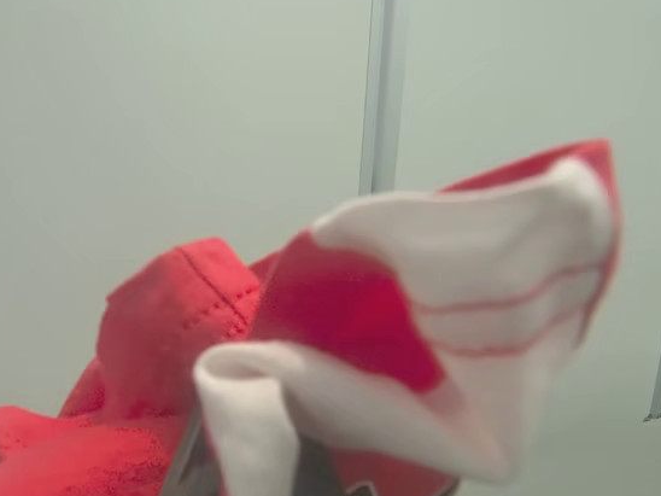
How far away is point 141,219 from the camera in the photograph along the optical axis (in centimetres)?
67.4

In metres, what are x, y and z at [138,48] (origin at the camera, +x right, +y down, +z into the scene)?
(-0.213, -0.220, 0.652)

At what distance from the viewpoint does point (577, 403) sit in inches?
51.19

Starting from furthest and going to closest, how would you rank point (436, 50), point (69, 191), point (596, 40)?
point (596, 40)
point (436, 50)
point (69, 191)

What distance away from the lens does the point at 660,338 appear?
1.516m

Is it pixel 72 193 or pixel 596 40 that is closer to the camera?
pixel 72 193

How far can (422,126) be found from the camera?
94.4 cm

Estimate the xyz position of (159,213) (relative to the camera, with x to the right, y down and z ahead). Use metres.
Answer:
(-0.203, -0.042, 0.688)

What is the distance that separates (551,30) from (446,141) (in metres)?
0.322

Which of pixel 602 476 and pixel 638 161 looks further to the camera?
pixel 638 161

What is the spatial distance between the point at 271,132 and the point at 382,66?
0.680 feet

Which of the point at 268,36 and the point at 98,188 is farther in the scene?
the point at 268,36

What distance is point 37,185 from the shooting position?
0.595m

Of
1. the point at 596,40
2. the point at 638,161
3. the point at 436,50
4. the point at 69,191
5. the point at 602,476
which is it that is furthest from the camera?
the point at 638,161

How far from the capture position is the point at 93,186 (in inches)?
24.94

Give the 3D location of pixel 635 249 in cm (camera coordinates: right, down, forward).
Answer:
(66.6, 0.6, 139.5)

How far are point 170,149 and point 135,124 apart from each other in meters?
0.050

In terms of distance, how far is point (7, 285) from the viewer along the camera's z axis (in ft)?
1.913

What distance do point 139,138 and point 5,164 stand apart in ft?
0.488

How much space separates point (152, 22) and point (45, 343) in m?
0.376

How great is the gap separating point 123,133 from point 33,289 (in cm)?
19.9

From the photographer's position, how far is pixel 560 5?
3.698 feet

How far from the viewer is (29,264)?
596 millimetres
